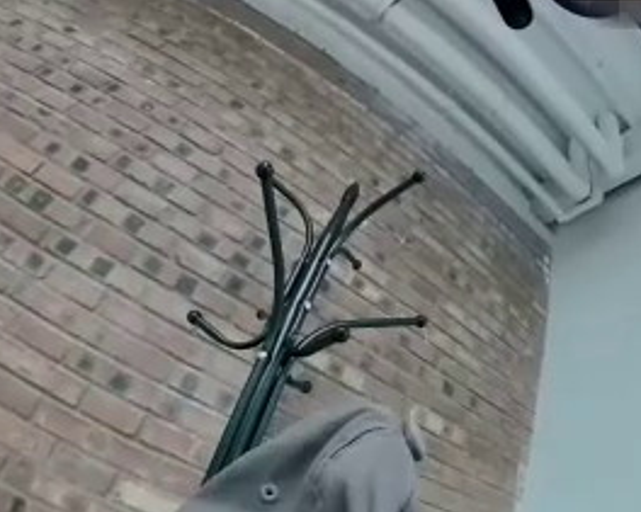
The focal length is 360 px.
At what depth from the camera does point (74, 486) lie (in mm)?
501

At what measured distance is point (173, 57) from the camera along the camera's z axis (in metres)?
1.047

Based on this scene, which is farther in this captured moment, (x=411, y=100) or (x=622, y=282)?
(x=411, y=100)

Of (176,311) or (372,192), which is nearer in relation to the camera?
(176,311)

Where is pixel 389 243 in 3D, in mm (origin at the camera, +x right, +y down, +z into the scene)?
(200, -39, 1073)

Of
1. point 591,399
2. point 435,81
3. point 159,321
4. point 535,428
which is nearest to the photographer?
point 159,321

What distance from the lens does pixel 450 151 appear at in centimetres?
146.7

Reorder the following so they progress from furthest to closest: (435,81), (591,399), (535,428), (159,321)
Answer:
(435,81) → (535,428) → (591,399) → (159,321)

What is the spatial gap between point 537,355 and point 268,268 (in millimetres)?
1038

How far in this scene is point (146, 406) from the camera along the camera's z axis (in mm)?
620

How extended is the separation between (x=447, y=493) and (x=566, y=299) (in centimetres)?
96.6

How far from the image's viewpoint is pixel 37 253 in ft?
2.172

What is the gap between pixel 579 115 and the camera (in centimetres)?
109.6

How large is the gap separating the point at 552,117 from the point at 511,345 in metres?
1.027

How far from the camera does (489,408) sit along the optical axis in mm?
975

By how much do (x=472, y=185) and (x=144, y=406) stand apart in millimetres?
1370

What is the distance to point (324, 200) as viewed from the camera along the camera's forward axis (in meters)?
1.037

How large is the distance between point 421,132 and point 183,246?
1032mm

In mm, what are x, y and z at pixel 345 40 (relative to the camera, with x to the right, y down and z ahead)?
(80, -812, 1352)

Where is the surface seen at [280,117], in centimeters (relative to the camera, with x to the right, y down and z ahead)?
(-11.9, -41.0, 110.9)

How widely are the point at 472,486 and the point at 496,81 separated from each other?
1426 millimetres

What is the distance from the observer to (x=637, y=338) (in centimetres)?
93.3

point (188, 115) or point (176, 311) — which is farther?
point (188, 115)
